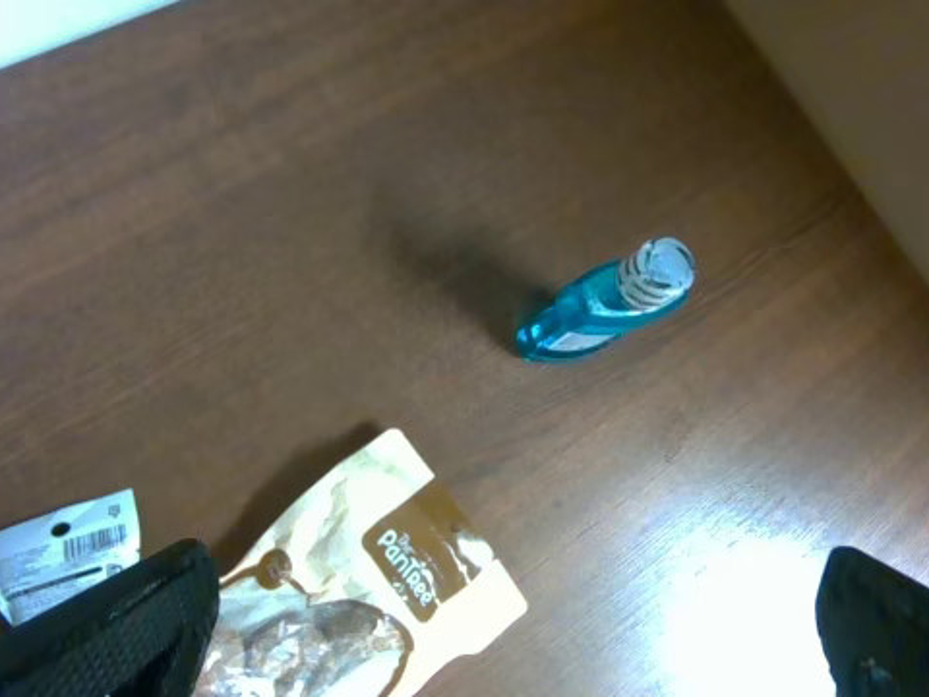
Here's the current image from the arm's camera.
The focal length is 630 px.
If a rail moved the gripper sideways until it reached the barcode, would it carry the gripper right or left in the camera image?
left

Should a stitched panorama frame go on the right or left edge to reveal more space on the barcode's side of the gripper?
left

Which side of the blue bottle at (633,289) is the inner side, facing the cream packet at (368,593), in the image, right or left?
left

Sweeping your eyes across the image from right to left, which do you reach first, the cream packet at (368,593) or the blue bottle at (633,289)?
the blue bottle

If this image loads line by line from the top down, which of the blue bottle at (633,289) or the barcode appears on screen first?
the blue bottle

